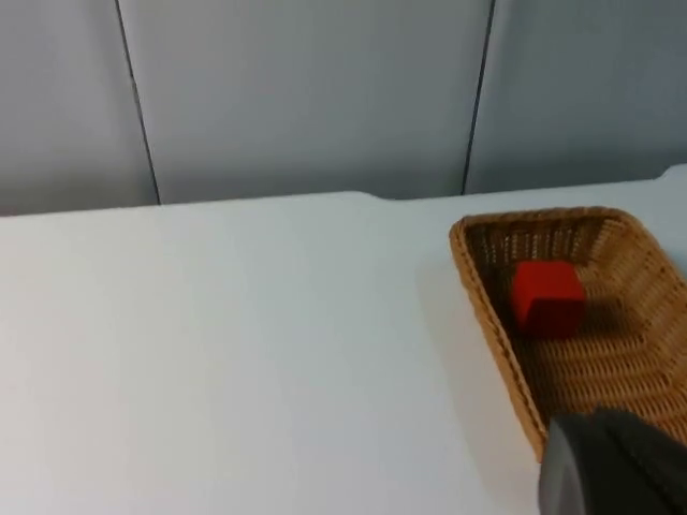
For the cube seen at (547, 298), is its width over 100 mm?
No
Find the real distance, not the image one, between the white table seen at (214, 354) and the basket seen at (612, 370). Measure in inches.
Approximately 14 in
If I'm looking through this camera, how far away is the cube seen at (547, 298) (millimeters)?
Approximately 584 mm
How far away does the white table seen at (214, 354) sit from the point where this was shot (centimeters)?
Approximately 61 cm
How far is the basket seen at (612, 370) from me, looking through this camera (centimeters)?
Approximately 59 cm
